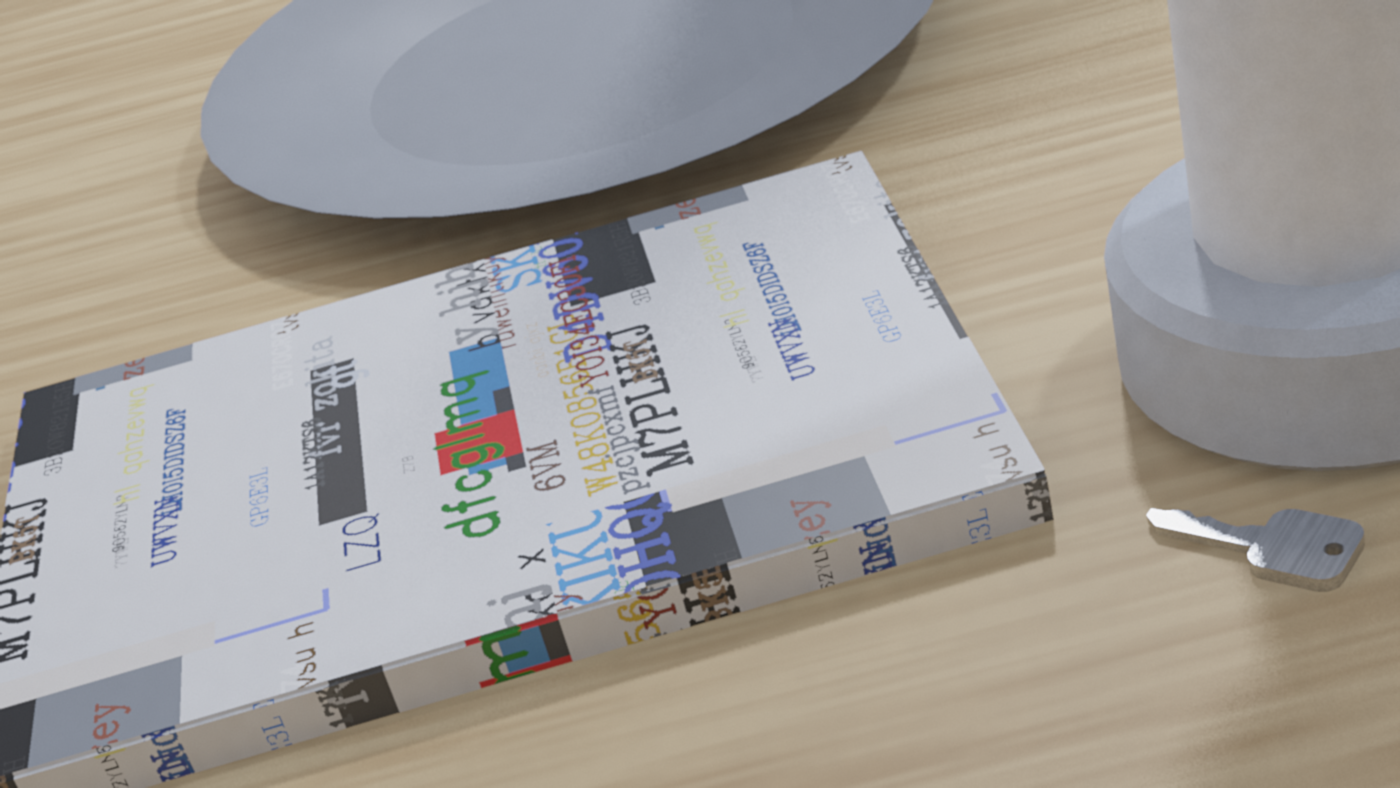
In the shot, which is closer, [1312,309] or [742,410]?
[1312,309]

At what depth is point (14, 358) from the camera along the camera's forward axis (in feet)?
2.01

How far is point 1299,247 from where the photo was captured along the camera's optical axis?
1.425ft

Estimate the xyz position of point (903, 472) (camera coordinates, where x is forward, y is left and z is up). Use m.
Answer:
(0.455, -0.043, -0.016)

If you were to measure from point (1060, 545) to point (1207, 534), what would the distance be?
0.098 feet

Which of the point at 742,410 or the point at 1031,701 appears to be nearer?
the point at 1031,701

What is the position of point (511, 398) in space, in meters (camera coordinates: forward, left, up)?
(0.513, 0.044, -0.001)

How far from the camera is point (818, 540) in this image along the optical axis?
444 millimetres

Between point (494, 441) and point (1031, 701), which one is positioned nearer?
point (1031, 701)

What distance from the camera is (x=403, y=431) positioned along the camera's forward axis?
0.51 m

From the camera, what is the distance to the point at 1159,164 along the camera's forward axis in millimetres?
561

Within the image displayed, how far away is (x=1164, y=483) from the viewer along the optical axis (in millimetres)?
453

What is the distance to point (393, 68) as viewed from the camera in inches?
28.02

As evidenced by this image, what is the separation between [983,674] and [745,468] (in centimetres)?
7.8

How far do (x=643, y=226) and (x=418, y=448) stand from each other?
0.10 metres

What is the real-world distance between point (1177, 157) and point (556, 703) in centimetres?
23.2

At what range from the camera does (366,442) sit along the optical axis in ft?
1.68

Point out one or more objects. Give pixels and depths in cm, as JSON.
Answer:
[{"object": "key", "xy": [1277, 544], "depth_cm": 42.5}]
